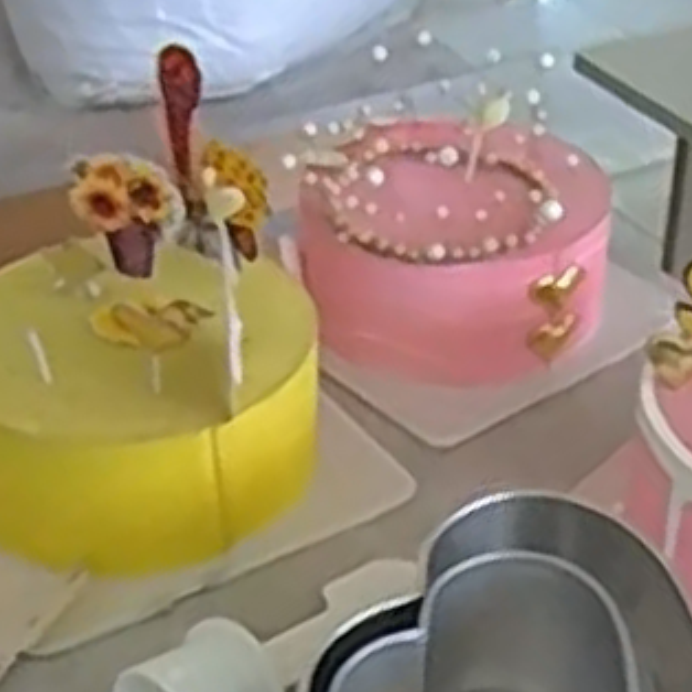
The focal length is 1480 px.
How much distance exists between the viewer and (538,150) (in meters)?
0.844

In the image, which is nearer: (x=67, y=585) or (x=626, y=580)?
(x=626, y=580)

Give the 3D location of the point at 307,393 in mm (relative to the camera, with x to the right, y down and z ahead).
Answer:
(-18, 22, 700)

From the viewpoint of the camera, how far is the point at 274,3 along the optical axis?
43.38 inches

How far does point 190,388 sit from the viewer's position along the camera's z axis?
677mm

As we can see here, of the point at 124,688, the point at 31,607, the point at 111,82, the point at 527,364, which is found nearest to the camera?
the point at 124,688

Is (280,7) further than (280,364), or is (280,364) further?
(280,7)

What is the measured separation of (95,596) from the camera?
688 mm

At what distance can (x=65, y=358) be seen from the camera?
70.7cm

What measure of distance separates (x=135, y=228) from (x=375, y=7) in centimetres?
49.0

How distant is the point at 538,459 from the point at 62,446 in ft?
0.847

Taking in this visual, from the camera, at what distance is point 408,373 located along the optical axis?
0.841m

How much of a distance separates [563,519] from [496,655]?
66 mm

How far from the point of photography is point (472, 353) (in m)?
0.828

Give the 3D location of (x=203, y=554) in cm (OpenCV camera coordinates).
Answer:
(-6.6, 9.6, 70.1)

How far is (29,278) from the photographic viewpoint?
2.479 ft

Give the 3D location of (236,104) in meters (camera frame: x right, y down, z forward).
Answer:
(-0.084, -0.187, 1.147)

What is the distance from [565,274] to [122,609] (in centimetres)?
29.3

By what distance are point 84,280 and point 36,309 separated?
0.027 meters

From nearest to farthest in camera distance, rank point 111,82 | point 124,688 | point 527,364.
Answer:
1. point 124,688
2. point 527,364
3. point 111,82

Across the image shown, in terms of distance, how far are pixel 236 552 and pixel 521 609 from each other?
0.151 meters

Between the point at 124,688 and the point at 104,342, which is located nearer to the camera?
the point at 124,688

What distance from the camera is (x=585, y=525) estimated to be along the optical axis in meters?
0.614
